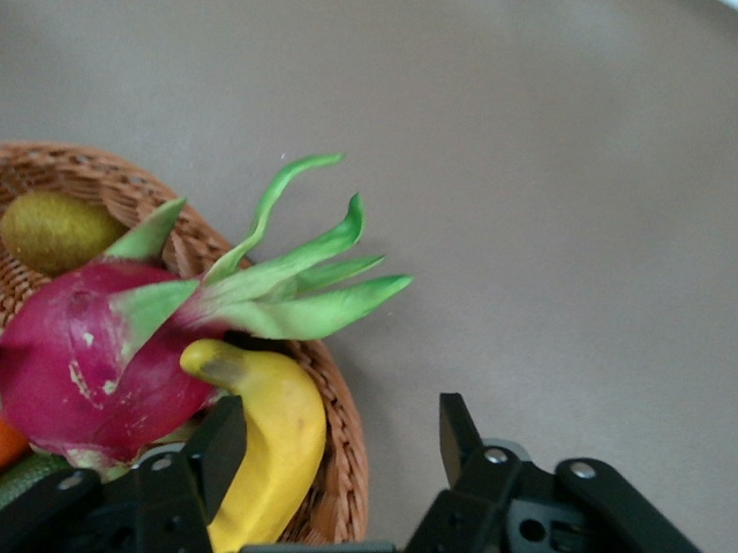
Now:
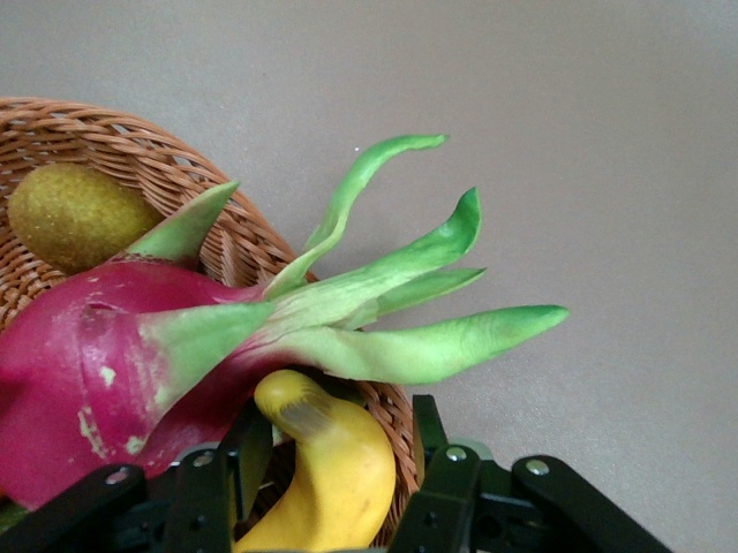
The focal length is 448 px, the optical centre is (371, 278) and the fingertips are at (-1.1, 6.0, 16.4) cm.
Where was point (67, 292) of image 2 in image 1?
[58, 284]
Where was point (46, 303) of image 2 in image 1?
[44, 292]
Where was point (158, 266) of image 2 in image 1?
[128, 264]
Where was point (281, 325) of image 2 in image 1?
[217, 301]
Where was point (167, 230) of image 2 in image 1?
[134, 237]
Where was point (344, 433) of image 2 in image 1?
[261, 374]
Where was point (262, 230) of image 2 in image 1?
[203, 229]
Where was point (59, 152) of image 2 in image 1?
[35, 182]
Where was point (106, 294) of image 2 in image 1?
[87, 284]
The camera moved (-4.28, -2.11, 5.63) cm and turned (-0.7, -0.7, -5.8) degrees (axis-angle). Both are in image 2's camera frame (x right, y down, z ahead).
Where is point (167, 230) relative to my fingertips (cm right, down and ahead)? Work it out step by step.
Match in image 1: (134, 237)
Lens distortion: small, but the parallax is too slight for a reliable depth
Depth ≈ 18.4 cm
Right of the camera = (x - centre x) * depth / focal length = (167 - 371) * 18.4 / 448 = -8.4 cm
Down from the camera = (y - centre y) * depth / focal length = (230 - 278) * 18.4 / 448 = -2.0 cm
From the fingertips = (right, down, depth) - fingertips = (-8.4, -2.0, 18.4) - (-1.1, 6.0, 16.4) = (-7.3, -8.0, 2.0) cm
Is that point where the fingertips would close? no
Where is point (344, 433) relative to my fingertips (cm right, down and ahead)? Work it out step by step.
Match in image 1: (261, 374)
Lens distortion: small
Without the rotation = (261, 374) rotated by (0.7, 0.7, 5.8) degrees = (258, 357)
Parallax in x = 258 - 344 = -86 px
Pixels from centre = 258 - 371 = -113 px
Depth = (focal length * move right - pixels from centre * move ahead) / parallax = (448 * (-4.28) - (-113) * 5.63) / (-86) = (-1917.44 - (-636.19)) / (-86) = -1281.25 / (-86) = 14.9 cm
Right of the camera = (x - centre x) * depth / focal length = (344 - 371) * 14.9 / 448 = -0.9 cm
Down from the camera = (y - centre y) * depth / focal length = (433 - 278) * 14.9 / 448 = 5.2 cm
From the fingertips = (right, down, depth) - fingertips = (-0.9, 5.2, 14.9) - (-1.1, 6.0, 16.4) = (0.2, -0.8, -1.5) cm
Is that point where the fingertips would close? yes
